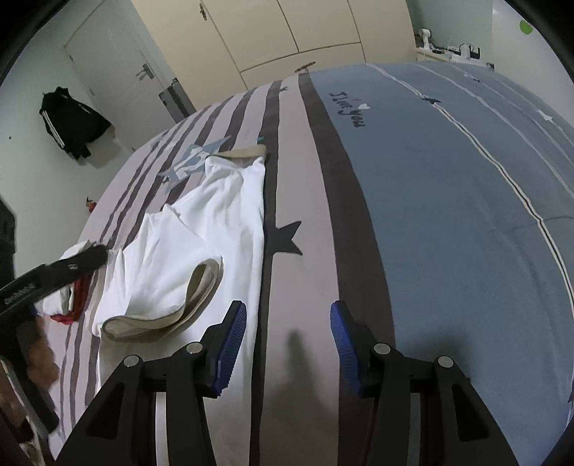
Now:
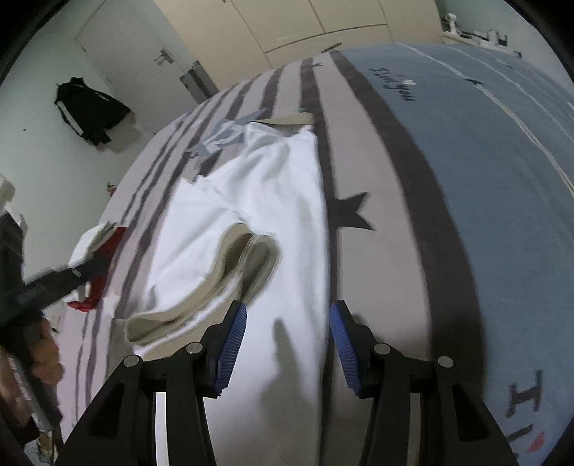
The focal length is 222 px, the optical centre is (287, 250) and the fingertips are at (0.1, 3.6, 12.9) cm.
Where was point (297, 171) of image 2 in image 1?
[246, 202]
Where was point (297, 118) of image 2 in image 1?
[252, 151]
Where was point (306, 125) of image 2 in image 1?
[259, 157]
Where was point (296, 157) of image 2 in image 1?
[247, 188]
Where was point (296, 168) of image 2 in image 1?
[246, 199]
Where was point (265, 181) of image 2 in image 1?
[217, 213]
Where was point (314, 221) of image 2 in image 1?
[254, 248]
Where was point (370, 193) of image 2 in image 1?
[303, 221]
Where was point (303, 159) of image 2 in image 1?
[252, 191]
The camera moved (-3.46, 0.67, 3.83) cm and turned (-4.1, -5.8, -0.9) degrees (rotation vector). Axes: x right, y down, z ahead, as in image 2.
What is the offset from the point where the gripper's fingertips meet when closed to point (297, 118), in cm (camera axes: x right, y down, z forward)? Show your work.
In image 1: (252, 151)
Lens distortion: too large to triangulate
Estimated depth ≈ 27.1 cm
Right of the camera ≈ 1.3 cm
Down from the camera ≈ -18.3 cm
Offset = (right, down, depth) − fingertips = (1.3, -18.3, 27.1) − (0.1, 3.6, 12.9) = (1.2, -21.9, 14.2) cm
If I closed now, would that point be between the fingertips? no
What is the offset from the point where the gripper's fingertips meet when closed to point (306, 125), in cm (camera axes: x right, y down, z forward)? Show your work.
In image 1: (259, 157)
Lens distortion: too large to triangulate
Estimated depth ≈ 26.7 cm
Right of the camera ≈ 2.5 cm
Down from the camera ≈ -16.9 cm
Offset = (right, down, depth) − fingertips = (2.5, -16.9, 26.7) − (0.1, 3.6, 12.9) = (2.4, -20.5, 13.8) cm
If I closed now, would that point be between the fingertips? no
